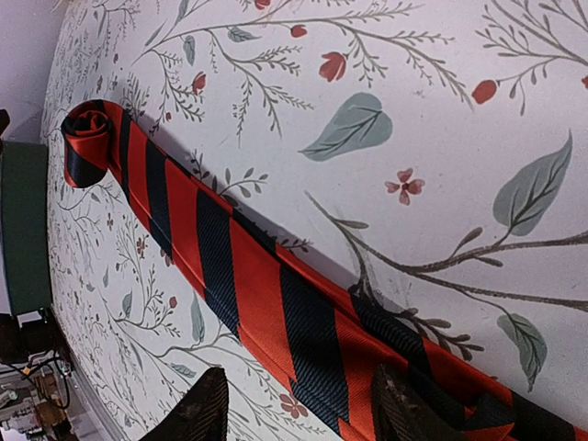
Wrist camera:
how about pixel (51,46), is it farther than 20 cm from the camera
Yes

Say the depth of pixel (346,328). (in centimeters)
Its depth is about 9.5 cm.

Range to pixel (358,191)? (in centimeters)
9.9 cm.

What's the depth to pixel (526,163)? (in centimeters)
The camera is 6.8 cm from pixel (526,163).

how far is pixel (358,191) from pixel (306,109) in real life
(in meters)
About 0.036 m.

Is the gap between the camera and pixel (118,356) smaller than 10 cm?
No

